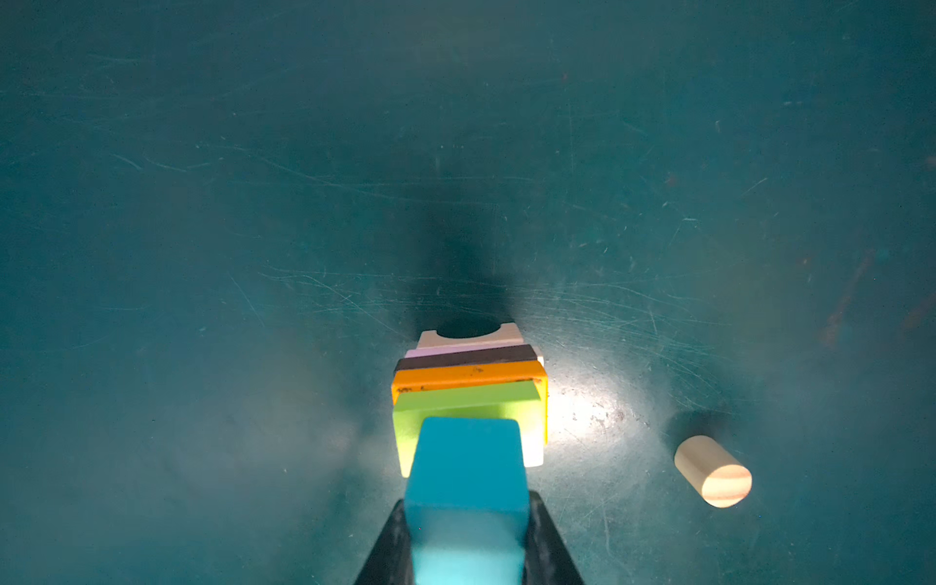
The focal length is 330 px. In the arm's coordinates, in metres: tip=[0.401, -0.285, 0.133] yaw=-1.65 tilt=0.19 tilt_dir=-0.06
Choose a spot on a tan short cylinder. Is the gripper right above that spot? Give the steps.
Tan short cylinder: pixel (719, 478)
Spot straight below the gripper: (458, 511)
Gap right in the picture ≈ 0.163 m
Gap up in the picture ≈ -0.068 m, ignoring height (the point only appears above the landing spot because of the viewpoint)
Picture right, in the arm's axes = (cos(yaw), sin(yaw)) = (cos(-1.65), sin(-1.65)) = (-0.079, -0.997)
Picture up, in the arm's axes = (-sin(yaw), cos(yaw)) = (0.997, -0.079)
Move = gap right × picture right + gap up × picture up = 0.163 × (-0.079, -0.997) + (-0.068) × (0.997, -0.079) = (-0.081, -0.157) m
Goal = tip + move = (0.401, -0.285) + (-0.081, -0.157) = (0.320, -0.442) m
Distance to move = √((-0.081)² + (-0.157)²) = 0.177 m
Lined up (within 0.02 m)? 0.177 ≥ 0.02, so no
